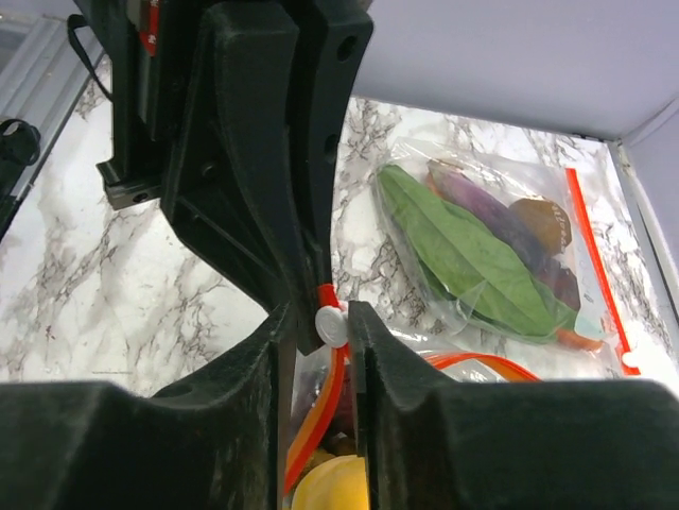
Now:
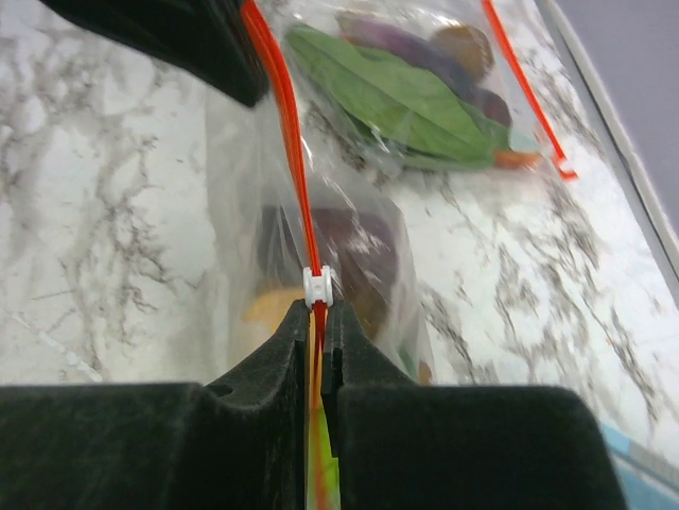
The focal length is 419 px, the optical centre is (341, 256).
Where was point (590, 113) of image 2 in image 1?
[661, 299]
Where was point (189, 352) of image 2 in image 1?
hidden
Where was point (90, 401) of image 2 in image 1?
on the gripper
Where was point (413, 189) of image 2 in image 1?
[467, 343]
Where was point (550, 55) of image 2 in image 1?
[626, 232]
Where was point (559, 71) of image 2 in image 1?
[633, 250]
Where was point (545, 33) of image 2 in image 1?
[624, 208]
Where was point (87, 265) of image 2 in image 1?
[148, 350]
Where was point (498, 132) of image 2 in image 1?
[565, 314]
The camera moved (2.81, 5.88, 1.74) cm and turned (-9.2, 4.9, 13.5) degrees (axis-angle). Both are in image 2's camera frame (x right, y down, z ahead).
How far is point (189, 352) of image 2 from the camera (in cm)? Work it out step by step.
In image 1: hidden, so can't triangulate
Depth ≈ 33.3 cm
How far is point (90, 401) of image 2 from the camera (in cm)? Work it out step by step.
In image 1: it moves with the camera, so can't triangulate
Depth ≈ 3.3 cm
